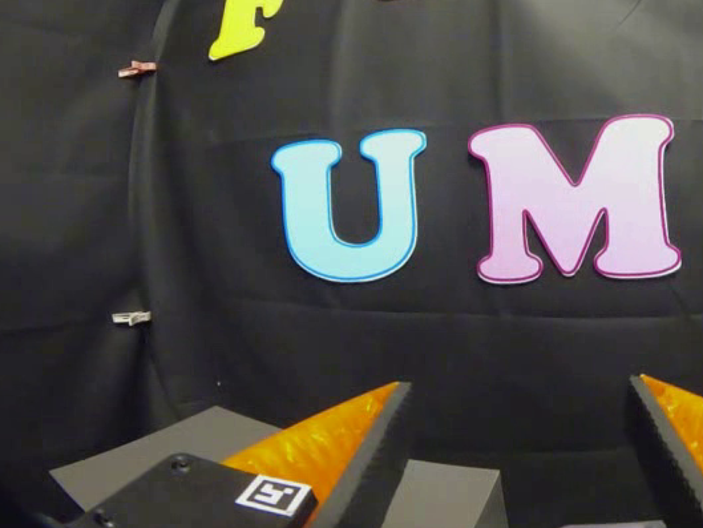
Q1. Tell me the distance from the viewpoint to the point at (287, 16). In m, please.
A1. I'd say 0.849m.

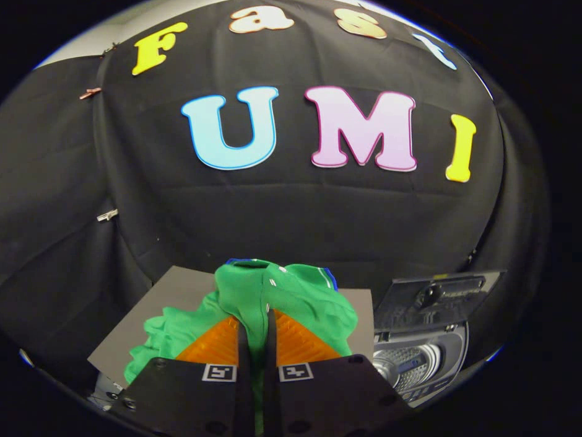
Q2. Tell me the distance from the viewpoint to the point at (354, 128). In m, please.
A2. I'd say 0.550m.

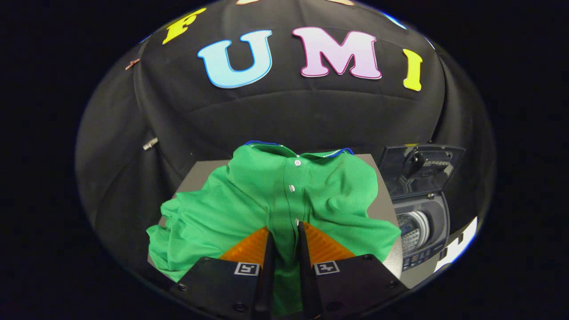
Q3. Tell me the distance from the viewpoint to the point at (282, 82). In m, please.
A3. I'd say 0.508m.

